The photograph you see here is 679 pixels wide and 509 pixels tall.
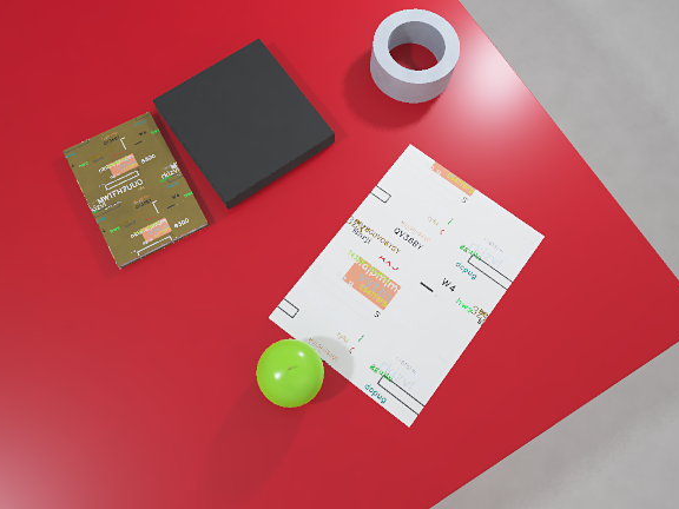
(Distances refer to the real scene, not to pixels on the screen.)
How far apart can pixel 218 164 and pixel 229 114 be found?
0.071 meters

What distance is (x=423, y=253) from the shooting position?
825mm

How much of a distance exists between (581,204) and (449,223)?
17.5 cm

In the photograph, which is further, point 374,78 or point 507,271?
point 374,78

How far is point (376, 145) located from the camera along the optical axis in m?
0.868

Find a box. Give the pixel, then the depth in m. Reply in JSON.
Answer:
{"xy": [244, 123], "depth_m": 0.841}

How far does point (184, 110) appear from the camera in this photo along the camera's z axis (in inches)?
33.19

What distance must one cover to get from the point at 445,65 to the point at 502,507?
1058mm

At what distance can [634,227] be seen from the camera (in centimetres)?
84.7

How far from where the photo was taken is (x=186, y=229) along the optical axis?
0.809 m

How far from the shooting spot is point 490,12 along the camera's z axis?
1.890 m

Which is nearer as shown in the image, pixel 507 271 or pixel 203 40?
pixel 507 271

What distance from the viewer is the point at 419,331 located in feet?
2.606

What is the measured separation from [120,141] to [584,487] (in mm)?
1267

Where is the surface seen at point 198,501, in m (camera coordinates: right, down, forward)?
(-0.157, 0.275, 0.726)

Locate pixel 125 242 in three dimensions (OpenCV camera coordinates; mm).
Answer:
(-263, -15, 801)

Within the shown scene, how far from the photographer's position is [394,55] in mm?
911

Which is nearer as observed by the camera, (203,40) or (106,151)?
(106,151)

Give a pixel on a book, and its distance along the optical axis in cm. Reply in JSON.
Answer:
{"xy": [134, 190], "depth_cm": 82.2}
